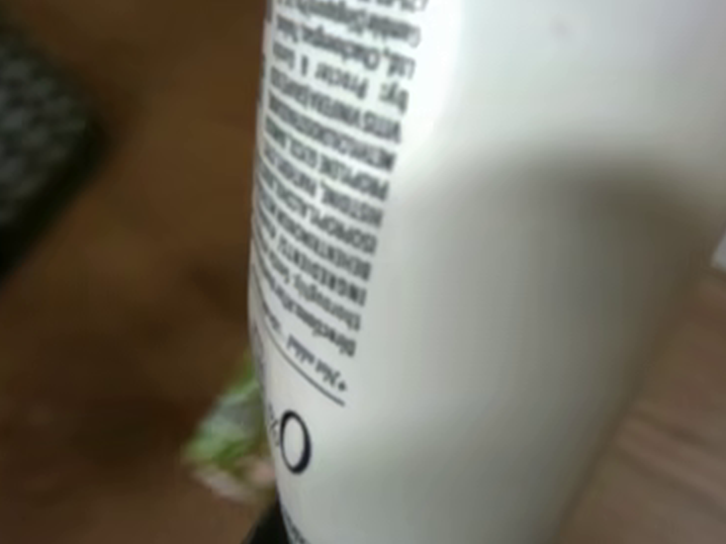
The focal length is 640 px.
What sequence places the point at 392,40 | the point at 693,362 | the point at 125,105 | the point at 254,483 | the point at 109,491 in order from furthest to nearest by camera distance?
the point at 125,105, the point at 109,491, the point at 254,483, the point at 693,362, the point at 392,40

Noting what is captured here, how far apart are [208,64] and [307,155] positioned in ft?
2.040

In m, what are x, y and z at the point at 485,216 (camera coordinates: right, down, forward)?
(0.010, -0.004, 0.050)

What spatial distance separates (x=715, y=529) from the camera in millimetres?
325

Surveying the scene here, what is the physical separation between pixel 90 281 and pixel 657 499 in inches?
18.13

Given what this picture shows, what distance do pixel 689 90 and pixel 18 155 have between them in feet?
1.819

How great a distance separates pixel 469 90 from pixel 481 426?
0.093 ft

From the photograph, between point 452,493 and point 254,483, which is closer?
point 452,493

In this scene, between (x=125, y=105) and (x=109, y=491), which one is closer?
(x=109, y=491)

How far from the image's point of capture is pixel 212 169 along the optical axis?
0.564 metres

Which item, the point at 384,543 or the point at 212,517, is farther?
the point at 212,517

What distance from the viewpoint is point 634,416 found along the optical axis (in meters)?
0.362

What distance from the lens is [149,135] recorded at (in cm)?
61.4

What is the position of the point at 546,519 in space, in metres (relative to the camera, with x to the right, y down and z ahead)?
(0.018, 0.024, 0.062)

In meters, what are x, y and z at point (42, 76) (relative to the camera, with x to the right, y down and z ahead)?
(-0.246, -0.151, 0.497)

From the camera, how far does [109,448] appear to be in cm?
48.0

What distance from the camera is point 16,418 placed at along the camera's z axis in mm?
524

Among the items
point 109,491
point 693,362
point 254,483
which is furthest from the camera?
point 109,491

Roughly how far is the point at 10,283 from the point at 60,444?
0.161 m

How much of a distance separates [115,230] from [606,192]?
0.577 meters

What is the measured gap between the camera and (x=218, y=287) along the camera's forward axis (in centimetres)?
50.7

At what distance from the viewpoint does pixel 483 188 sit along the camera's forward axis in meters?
0.049

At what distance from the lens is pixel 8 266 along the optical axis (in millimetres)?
561
